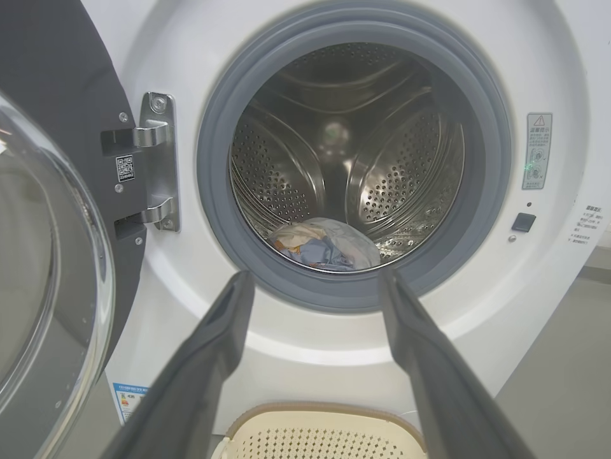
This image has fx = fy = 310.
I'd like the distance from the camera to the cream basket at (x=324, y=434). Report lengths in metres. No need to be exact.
Roughly 0.45 metres.
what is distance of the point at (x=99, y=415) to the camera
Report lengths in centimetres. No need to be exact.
Roughly 51 centimetres.
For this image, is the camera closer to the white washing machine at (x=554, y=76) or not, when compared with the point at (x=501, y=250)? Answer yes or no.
Yes.
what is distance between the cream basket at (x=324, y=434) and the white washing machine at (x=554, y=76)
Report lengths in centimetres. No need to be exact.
Roughly 51 centimetres.
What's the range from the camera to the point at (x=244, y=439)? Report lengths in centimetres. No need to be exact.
Roughly 42 centimetres.
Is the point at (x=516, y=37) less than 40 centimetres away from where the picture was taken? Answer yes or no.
Yes.
